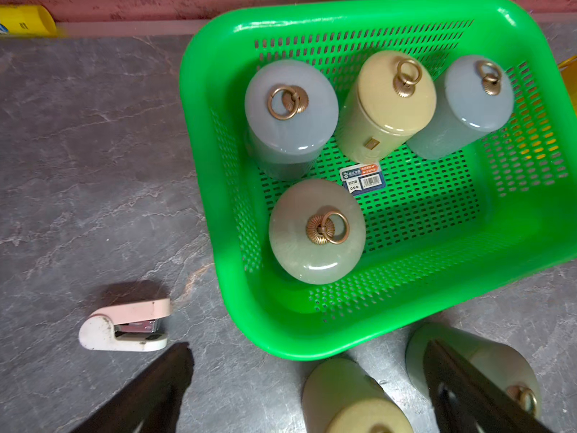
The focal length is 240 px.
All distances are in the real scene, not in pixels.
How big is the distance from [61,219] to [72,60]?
0.541ft

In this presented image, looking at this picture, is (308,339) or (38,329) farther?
(38,329)

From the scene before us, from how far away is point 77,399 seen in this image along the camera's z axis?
23.9 cm

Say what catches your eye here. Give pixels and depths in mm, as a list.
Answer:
- grey-green canister (317, 232): 181 mm
- tan canister (395, 93): 209 mm
- grey-blue canister (290, 109): 194 mm

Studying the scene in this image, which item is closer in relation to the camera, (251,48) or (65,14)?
(251,48)

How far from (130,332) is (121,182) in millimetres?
141

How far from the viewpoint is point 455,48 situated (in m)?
0.28

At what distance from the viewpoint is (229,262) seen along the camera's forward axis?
17.6 cm

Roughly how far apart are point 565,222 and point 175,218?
41.1cm

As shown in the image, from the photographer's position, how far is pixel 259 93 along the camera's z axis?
19.9cm

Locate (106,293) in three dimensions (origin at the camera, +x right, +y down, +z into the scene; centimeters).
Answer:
(-17.6, 7.0, 25.4)

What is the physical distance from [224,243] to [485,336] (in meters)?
0.34

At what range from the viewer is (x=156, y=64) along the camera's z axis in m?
0.29

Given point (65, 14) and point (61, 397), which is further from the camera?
point (65, 14)

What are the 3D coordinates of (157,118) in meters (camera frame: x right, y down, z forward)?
(-0.145, -0.103, 0.285)

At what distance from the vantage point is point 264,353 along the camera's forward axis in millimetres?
260

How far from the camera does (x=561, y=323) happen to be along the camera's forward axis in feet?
0.98

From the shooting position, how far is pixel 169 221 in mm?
270
